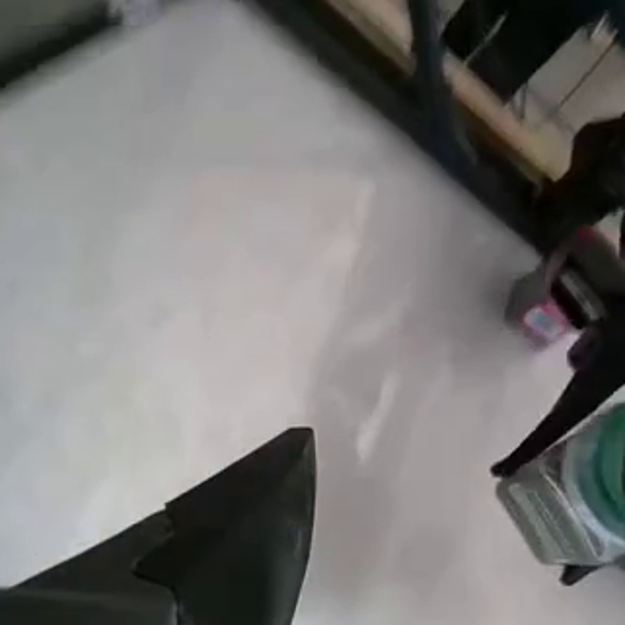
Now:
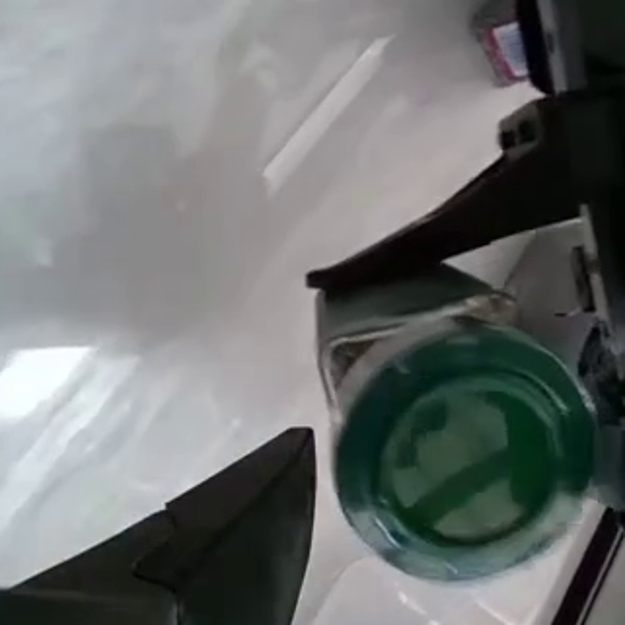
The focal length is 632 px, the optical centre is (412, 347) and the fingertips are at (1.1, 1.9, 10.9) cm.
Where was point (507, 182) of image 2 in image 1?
[589, 374]
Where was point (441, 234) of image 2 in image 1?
[562, 417]
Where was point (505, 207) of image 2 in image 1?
[590, 390]
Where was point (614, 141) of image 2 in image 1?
out of view
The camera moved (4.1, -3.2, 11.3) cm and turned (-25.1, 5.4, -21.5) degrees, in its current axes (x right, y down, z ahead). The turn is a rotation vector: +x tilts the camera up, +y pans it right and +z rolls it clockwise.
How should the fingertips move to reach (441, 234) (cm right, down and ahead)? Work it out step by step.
In image 1: (562, 417)
Lens distortion: small
Without the rotation = (562, 417) rotated by (25.1, -5.4, 21.5) degrees = (521, 181)
Parallax in x = 521 − 441 = 80 px
Pixels from centre = 521 − 412 = 109 px
Depth = (focal length × move right − pixels from centre × move ahead) / parallax = (632 × 4.1 − 109 × 11.3) / 80 = (2591.2 − 1231.7) / 80 = 1359.5 / 80 = 17.0 cm
Right of the camera = (x − centre x) × depth / focal length = (441 − 412) × 17.0 / 632 = 0.8 cm
Down from the camera = (y − centre y) × depth / focal length = (234 − 347) × 17.0 / 632 = -3.0 cm
Offset = (right, down, depth) − fingertips = (0.8, -3.0, 17.0) − (1.1, 1.9, 10.9) = (-0.3, -4.9, 6.1) cm
Between the fingers? no
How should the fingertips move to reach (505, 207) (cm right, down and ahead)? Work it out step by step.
In image 1: (590, 390)
Lens distortion: small
Without the rotation = (590, 390) rotated by (25.1, -5.4, 21.5) degrees = (559, 166)
Parallax in x = 559 − 505 = 54 px
Pixels from centre = 559 − 412 = 147 px
Depth = (focal length × move right − pixels from centre × move ahead) / parallax = (632 × 4.1 − 147 × 11.3) / 54 = (2591.2 − 1661.1) / 54 = 930.1 / 54 = 17.2 cm
Right of the camera = (x − centre x) × depth / focal length = (505 − 412) × 17.2 / 632 = 2.5 cm
Down from the camera = (y − centre y) × depth / focal length = (207 − 347) × 17.2 / 632 = -3.8 cm
Offset = (right, down, depth) − fingertips = (2.5, -3.8, 17.2) − (1.1, 1.9, 10.9) = (1.4, -5.7, 6.3) cm
Between the fingers? no
